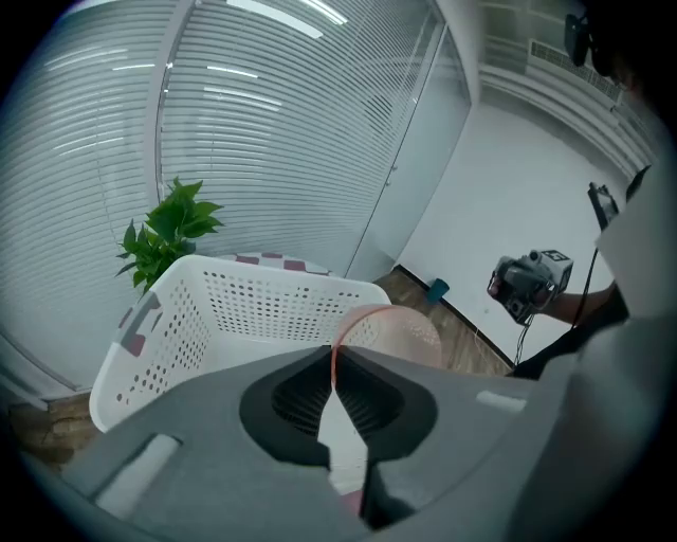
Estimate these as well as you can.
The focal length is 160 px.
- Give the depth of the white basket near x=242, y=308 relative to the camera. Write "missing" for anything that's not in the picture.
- ~27.7 cm
